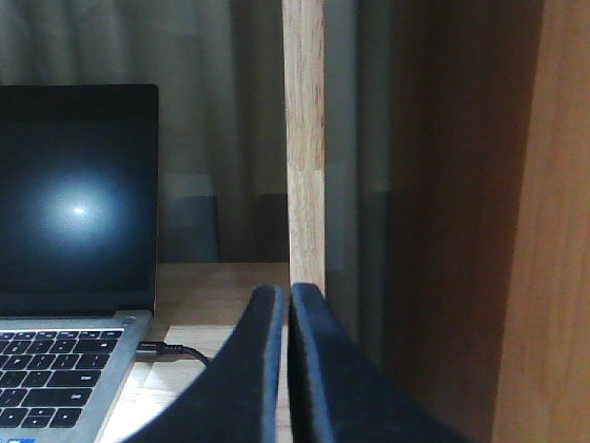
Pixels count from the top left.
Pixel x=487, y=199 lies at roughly 43.2 cm from the camera.
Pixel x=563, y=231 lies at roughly 29.9 cm from the camera.
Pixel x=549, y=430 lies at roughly 30.9 cm from the camera.
